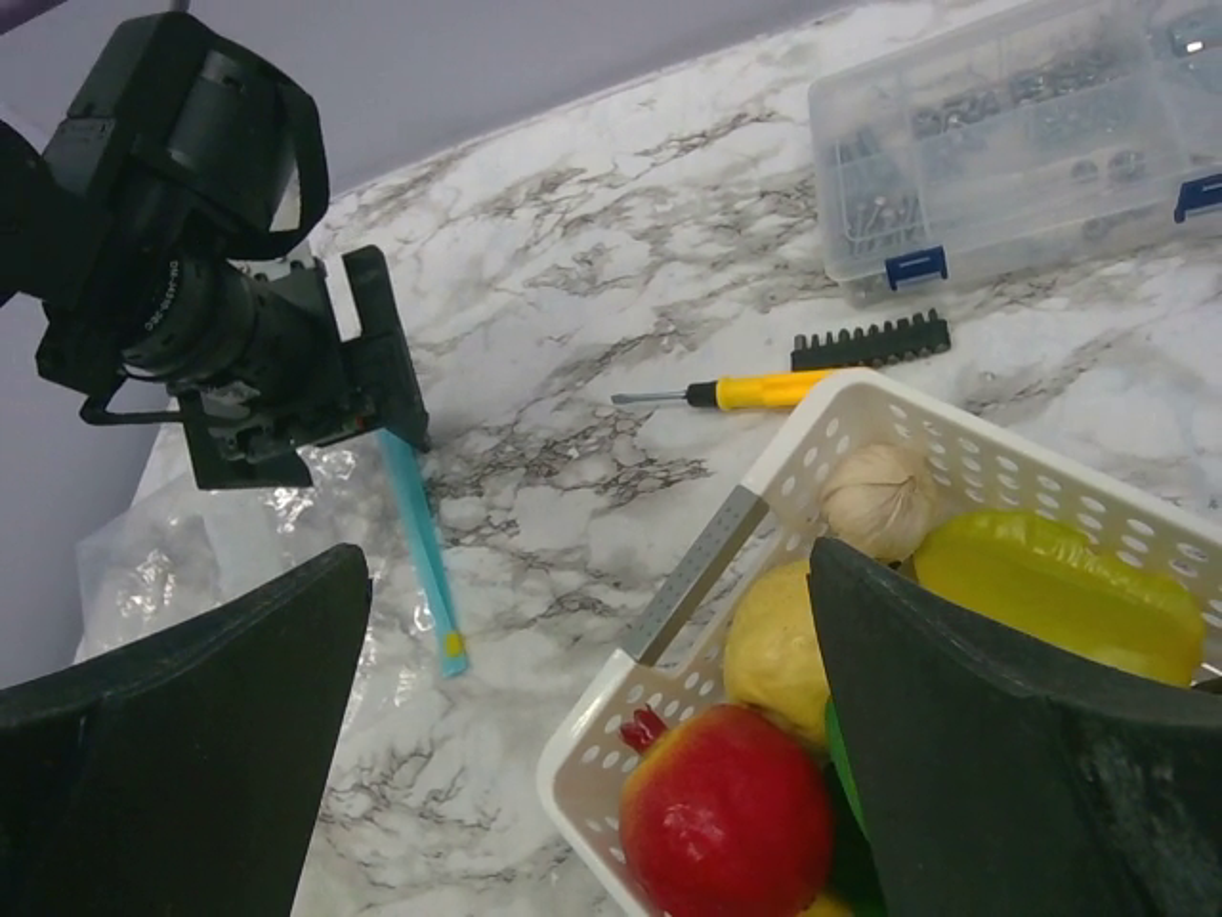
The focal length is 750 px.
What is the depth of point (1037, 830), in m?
0.069
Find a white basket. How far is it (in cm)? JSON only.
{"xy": [986, 467], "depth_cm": 27.2}
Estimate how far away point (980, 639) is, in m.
0.092
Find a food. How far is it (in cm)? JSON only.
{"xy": [722, 803], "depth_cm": 24.3}
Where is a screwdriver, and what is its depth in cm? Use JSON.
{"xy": [783, 390], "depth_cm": 38.2}
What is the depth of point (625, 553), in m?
0.405
